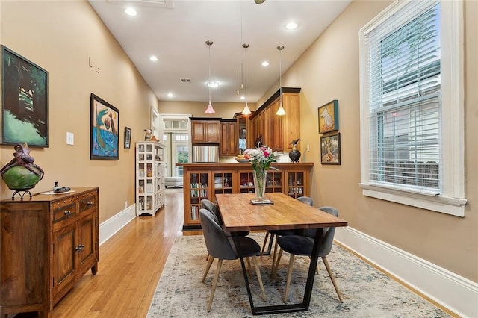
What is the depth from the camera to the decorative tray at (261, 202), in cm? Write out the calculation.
Edge pixels: (250, 202), (273, 202)
Actual size parallel to the image plane ≈ 23.5 cm
Size in the image = 273 - 250 = 23 px
Focal length ≈ 240 px
Depth = focal length × actual size / size in the image = 240 × 23.5 / 23 = 245.2 cm
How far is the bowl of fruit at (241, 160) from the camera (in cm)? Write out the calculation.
Edge pixels: (234, 159), (250, 161)
Actual size parallel to the image plane ≈ 29.7 cm
Size in the image = √((250 - 234)² + (161 - 159)²) = 16 px
Depth = focal length × actual size / size in the image = 240 × 29.7 / 16 = 445.5 cm
